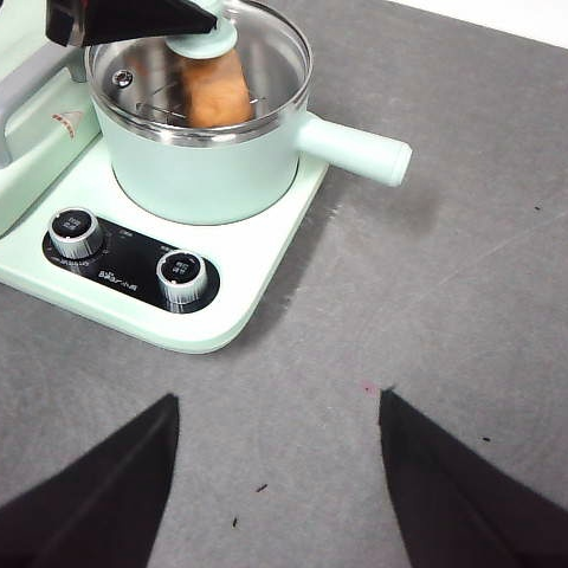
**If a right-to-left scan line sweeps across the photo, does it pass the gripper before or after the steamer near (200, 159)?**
before

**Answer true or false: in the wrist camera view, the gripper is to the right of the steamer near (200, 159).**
true

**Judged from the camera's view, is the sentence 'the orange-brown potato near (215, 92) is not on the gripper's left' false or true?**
false

